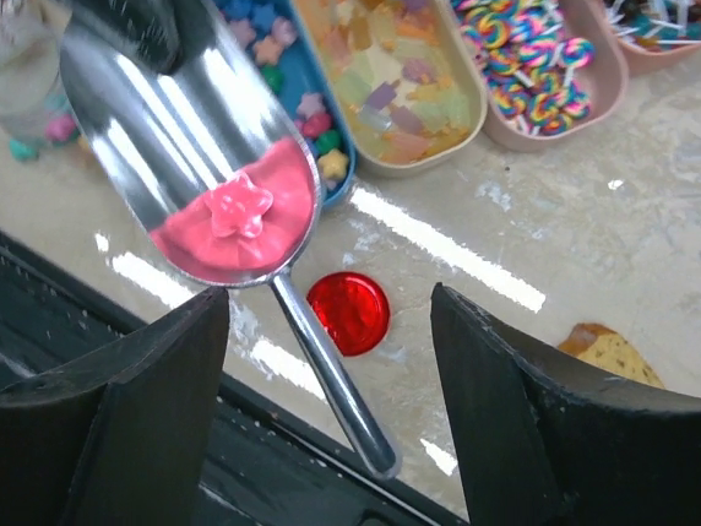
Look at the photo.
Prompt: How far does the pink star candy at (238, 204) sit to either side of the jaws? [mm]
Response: 31 to the left

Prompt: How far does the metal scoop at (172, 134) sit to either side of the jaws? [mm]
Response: 52 to the left

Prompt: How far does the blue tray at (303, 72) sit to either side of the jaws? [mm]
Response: 23 to the left

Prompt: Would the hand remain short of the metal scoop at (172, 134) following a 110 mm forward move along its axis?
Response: No.

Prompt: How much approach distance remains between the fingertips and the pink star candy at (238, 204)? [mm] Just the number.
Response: 33

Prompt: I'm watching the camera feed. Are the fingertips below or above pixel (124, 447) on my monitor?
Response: Above.

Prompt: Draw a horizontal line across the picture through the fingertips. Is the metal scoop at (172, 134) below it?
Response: No.

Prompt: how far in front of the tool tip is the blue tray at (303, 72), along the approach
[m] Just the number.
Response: 0.264

